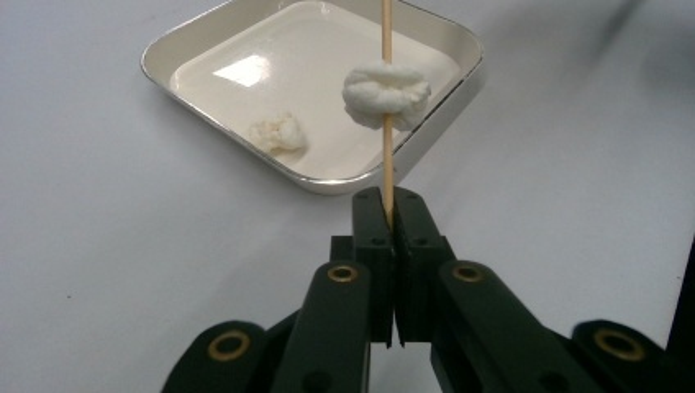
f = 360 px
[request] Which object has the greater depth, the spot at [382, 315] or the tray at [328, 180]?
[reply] the tray at [328, 180]
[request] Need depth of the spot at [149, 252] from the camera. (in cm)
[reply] 14.4 cm
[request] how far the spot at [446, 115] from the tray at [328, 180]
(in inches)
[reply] 3.6 in
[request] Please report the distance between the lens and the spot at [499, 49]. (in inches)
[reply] 9.3 in
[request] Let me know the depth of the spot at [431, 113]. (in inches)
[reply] 6.7 in
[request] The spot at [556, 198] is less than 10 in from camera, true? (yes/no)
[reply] yes
